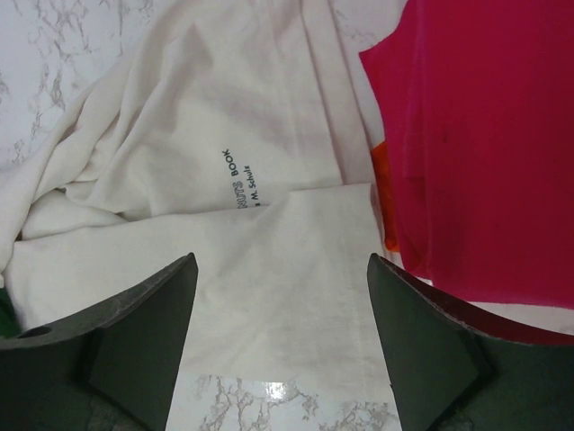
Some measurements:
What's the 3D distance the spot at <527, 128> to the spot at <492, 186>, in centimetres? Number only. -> 2.7
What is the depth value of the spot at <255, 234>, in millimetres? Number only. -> 251
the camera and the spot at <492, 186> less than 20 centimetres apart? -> Yes
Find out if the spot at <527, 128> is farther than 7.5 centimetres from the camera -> Yes
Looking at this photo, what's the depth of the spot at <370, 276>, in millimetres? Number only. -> 149
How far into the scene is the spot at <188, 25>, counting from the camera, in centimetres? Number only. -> 26.9
